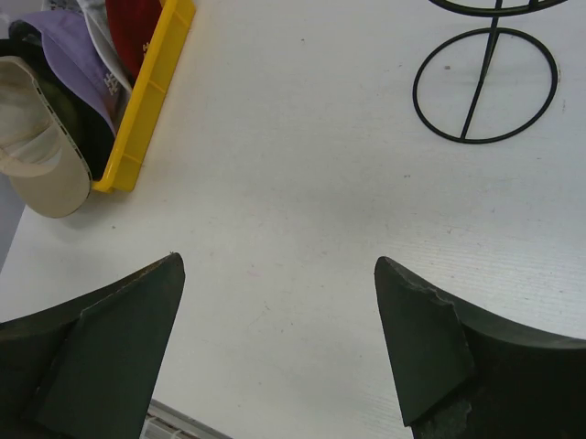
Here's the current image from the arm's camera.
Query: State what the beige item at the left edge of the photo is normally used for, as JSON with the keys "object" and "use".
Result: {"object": "cap", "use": "worn on the head to shade the face and eyes from the sun"}
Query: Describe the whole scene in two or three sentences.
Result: A mostly bare, pale tabletop is seen from above, with the two dark jaws of a gripper reaching in at the bottom. At the upper left, a yellow container holds several caps in different colours, including a beige one hanging over its edge. Part of a black wire stand with rounded loops is at the upper right.
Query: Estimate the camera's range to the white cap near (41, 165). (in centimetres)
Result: 57.3
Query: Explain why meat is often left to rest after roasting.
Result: Resting lets the meat hold on to more of its juices, so it stays moister when it is cut.
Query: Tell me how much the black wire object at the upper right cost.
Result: I can't tell its price from the photo.
